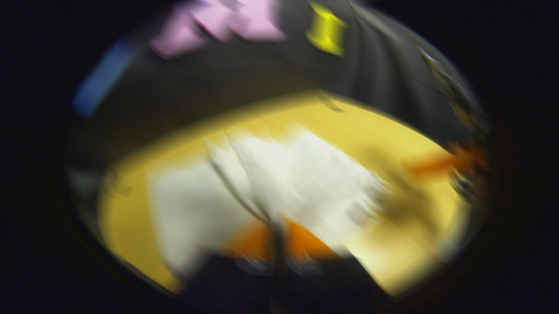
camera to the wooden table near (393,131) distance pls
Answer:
14.0in.
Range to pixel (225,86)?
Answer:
13.3in.
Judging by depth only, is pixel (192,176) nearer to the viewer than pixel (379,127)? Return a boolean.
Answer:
True
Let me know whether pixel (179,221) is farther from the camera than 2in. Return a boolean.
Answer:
True
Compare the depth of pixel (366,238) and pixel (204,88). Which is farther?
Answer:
Pixel (204,88).
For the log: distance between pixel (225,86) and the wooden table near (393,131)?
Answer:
22.4in.
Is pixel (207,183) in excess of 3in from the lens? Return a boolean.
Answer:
True
